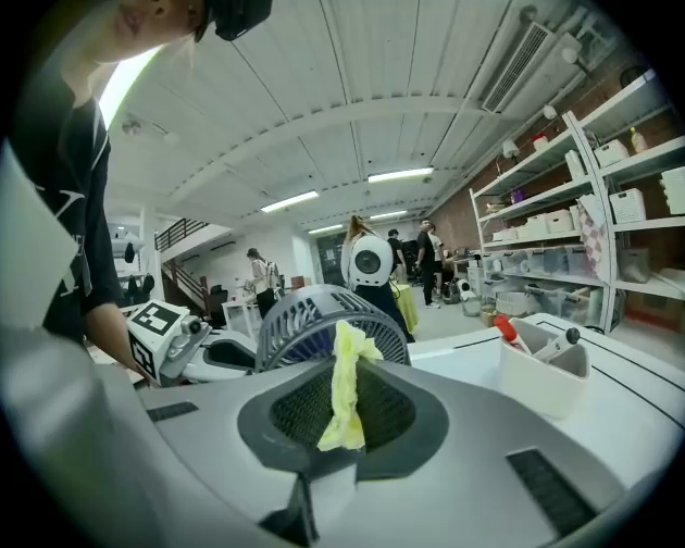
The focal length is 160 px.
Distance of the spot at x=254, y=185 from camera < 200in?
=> Yes.
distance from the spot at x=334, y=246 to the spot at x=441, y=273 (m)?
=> 3.465m.
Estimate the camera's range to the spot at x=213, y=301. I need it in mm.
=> 2840mm.
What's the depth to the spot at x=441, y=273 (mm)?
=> 3184mm.
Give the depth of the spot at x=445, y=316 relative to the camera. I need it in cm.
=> 231.2cm.
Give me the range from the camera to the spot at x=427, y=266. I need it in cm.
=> 296.5cm.
